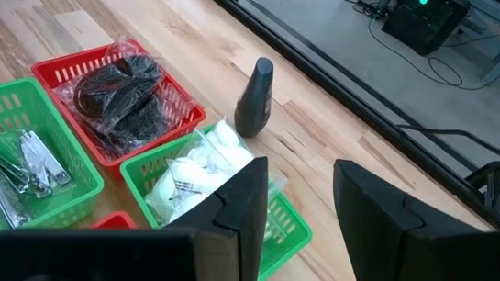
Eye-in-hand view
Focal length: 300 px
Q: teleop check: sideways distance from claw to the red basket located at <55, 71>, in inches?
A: 9.7 inches left
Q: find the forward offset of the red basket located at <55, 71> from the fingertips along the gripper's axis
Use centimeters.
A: roughly 22.2 centimeters
